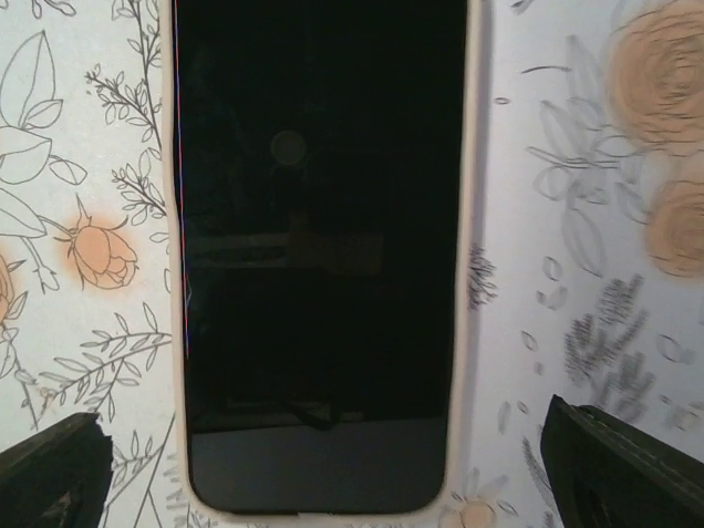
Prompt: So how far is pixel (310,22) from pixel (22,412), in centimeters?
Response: 13.6 cm

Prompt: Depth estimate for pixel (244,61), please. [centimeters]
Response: 11.9 cm

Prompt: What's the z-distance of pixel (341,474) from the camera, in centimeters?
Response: 13.8 cm

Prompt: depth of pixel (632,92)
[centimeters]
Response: 12.9 cm

